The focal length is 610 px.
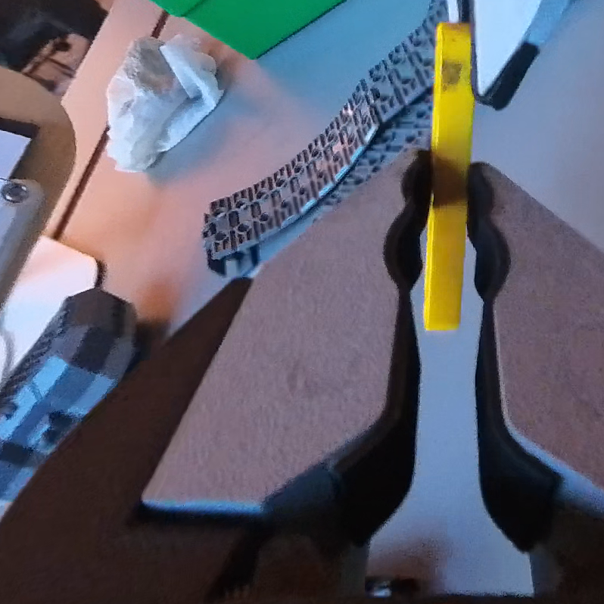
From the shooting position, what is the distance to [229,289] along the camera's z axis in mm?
99

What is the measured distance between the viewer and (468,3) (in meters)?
0.116

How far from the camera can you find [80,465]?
0.079 m

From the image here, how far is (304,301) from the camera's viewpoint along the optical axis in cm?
9.5

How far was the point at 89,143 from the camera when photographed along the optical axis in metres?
0.565

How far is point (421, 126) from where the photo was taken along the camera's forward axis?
0.787 feet

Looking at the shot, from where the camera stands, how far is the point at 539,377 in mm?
76

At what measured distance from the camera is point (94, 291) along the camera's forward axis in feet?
1.154
